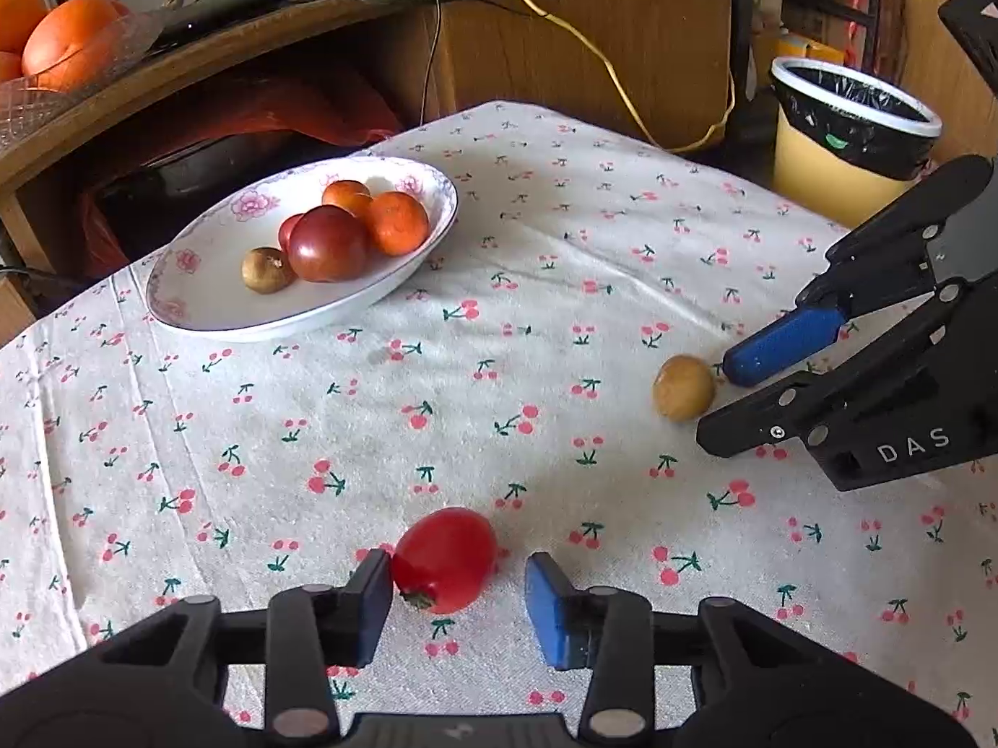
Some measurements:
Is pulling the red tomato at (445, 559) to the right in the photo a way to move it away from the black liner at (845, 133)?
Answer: no
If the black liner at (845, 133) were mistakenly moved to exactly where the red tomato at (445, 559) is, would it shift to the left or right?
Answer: left
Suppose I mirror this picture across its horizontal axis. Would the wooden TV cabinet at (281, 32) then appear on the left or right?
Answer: left
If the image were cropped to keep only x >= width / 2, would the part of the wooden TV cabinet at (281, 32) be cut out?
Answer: yes
